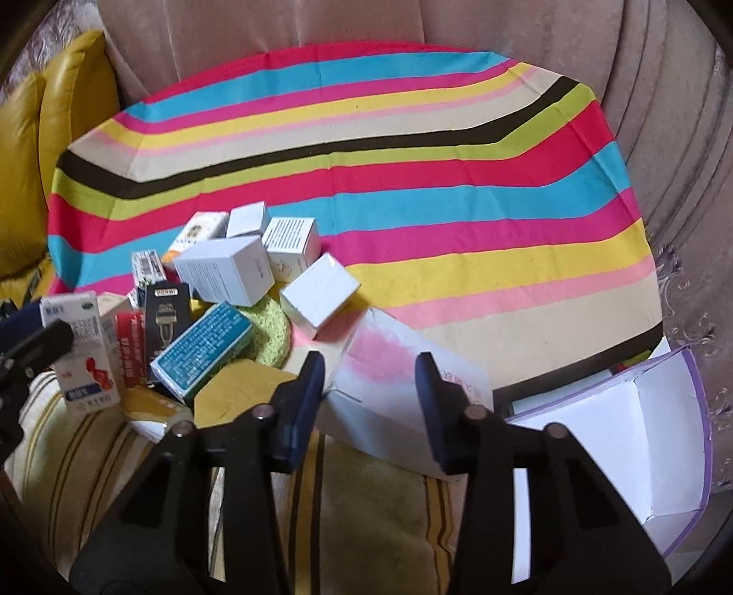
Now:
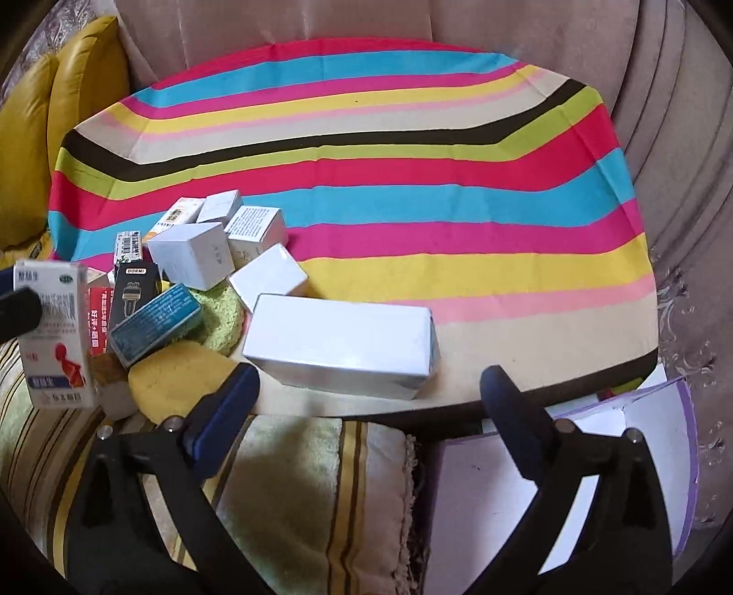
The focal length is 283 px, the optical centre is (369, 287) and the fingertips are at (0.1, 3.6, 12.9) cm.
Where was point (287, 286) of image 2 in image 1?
[342, 295]
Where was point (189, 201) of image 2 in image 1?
[208, 216]
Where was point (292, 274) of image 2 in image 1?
[344, 283]
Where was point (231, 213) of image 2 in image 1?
[264, 225]
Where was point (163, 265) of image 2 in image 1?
[194, 283]
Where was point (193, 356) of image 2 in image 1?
[251, 375]
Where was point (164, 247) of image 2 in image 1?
[196, 265]
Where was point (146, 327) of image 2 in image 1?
[198, 351]
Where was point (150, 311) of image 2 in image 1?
[199, 333]
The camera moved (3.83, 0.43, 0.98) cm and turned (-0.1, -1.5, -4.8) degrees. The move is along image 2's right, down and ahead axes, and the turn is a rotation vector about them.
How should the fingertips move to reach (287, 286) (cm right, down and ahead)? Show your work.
In image 1: (342, 295)
Lens distortion: small
Corrected for the turn = (342, 295) rotated by (0.1, 1.5, 4.8) degrees = (349, 293)
Shift in x = 349 - 287 = 62 px
Pixels from centre = 349 - 369 = -20 px
Depth = (focal length × move right - pixels from centre × move ahead) / shift = (283 × 3.83 - (-20) × 0.98) / 62 = (1083.89 - (-19.6)) / 62 = 1103.49 / 62 = 17.8 cm
Right of the camera ≈ -5.3 cm
Down from the camera ≈ -0.1 cm
From the fingertips = (right, down, depth) - fingertips = (-5.3, -0.1, 17.8) - (0.1, 3.6, 12.9) = (-5.4, -3.7, 4.9) cm
If I closed now, would that point be between the fingertips? no
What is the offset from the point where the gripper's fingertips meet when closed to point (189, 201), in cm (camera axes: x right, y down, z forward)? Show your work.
In image 1: (208, 216)
Lens distortion: too large to triangulate
Depth by eye ≈ 24.9 cm
Right of the camera ≈ -19.4 cm
Down from the camera ≈ -9.2 cm
From the fingertips = (right, down, depth) - fingertips = (-19.4, -9.2, 24.9) - (0.1, 3.6, 12.9) = (-19.5, -12.8, 12.0) cm
If I closed now, would that point be between the fingertips? no
